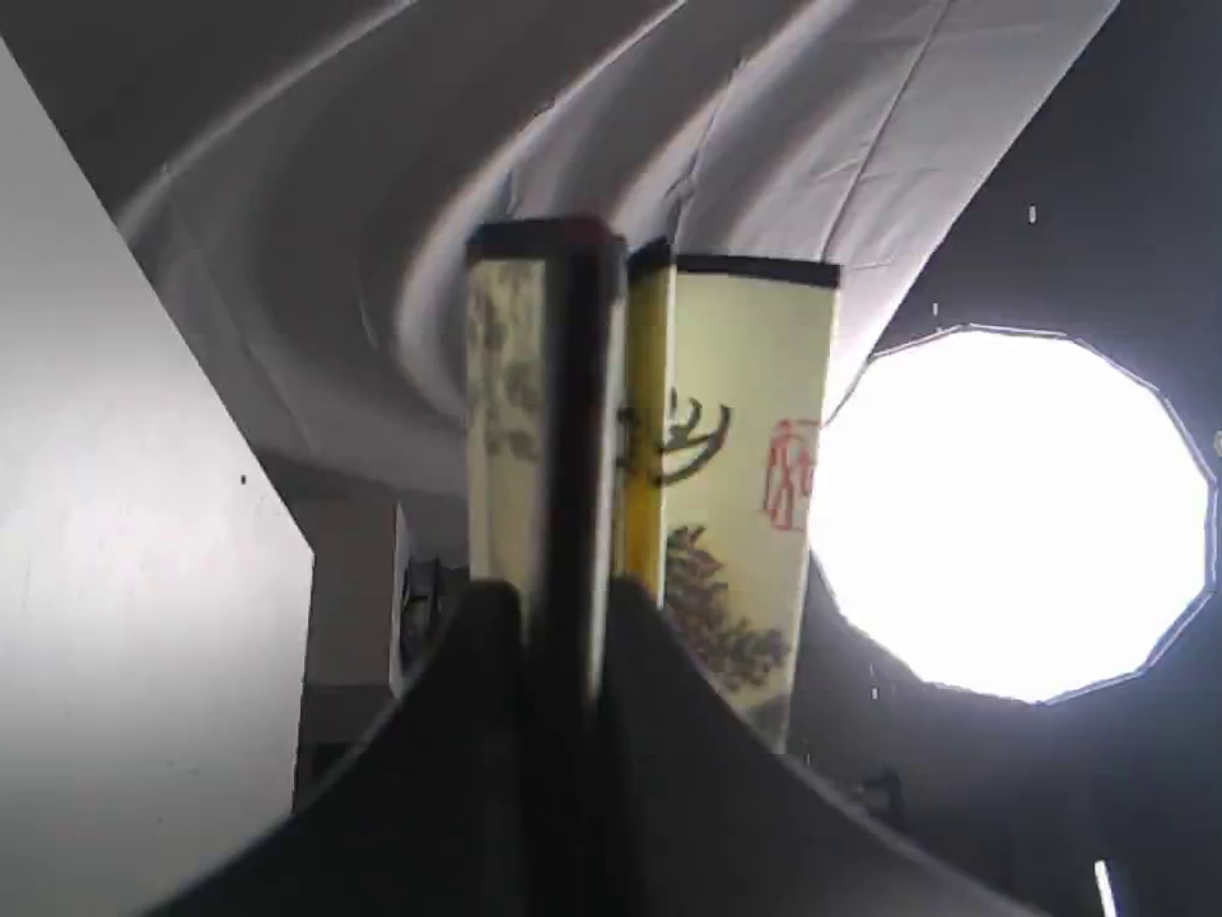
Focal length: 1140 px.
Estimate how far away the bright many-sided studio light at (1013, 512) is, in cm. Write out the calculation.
Actual size ≈ 90.6 cm
Edges: (993, 694), (1033, 335)
Size in pixels = √((1033 - 993)² + (694 - 335)²) = 361 px
Depth = focal length · actual size / size in pixels = 1140 · 90.6 / 361 = 286.1 cm
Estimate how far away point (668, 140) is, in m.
1.670
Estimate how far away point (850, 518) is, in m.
2.971
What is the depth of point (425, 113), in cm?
151.8
